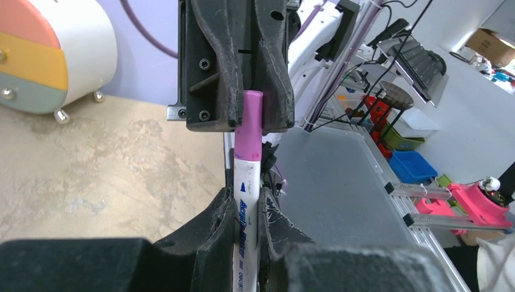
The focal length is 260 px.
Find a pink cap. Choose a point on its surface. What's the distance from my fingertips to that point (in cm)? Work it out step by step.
Where the fingertips would meet: pixel (248, 191), depth ≈ 14.8 cm
Pink cap: pixel (249, 131), depth ≈ 10.5 cm
Forward = object depth - fingertip depth = 10.5 - 14.8 = -4.3 cm
Right of the fingertips ≈ 0.3 cm
Down from the fingertips ≈ -3.1 cm
Distance = sqrt(forward^2 + right^2 + down^2) = sqrt((-4.3)^2 + 0.3^2 + (-3.1)^2) = 5.3 cm
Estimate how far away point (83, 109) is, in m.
0.640
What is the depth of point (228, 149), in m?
0.702
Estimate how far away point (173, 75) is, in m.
0.743
